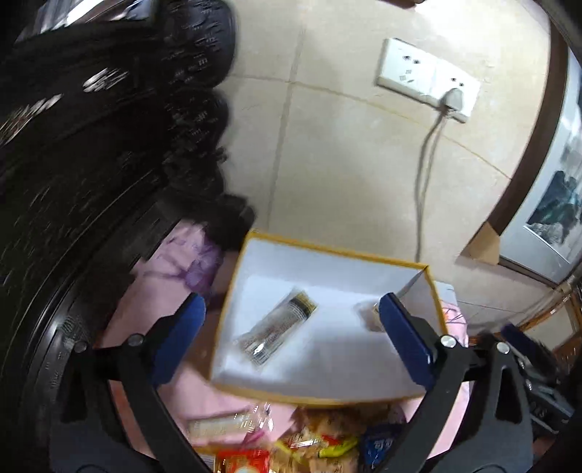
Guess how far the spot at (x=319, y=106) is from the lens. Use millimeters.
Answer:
Estimated at 317 mm.
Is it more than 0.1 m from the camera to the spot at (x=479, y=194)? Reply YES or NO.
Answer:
YES.
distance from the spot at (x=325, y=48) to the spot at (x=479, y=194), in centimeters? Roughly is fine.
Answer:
roughly 39 cm
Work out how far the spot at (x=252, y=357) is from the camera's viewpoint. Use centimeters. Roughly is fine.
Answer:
That's 30 cm.
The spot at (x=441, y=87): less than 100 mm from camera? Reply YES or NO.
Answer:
NO.
